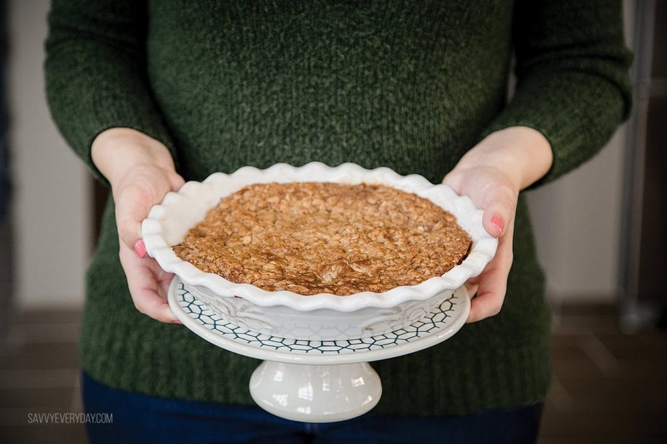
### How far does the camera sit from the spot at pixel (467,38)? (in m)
0.925 metres

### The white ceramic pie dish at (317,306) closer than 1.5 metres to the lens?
Yes

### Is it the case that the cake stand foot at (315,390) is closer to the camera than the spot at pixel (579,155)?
Yes

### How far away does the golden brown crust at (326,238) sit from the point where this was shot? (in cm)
84.1 centimetres

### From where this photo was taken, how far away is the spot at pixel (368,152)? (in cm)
93.2 centimetres

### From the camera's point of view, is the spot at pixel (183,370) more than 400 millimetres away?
Yes

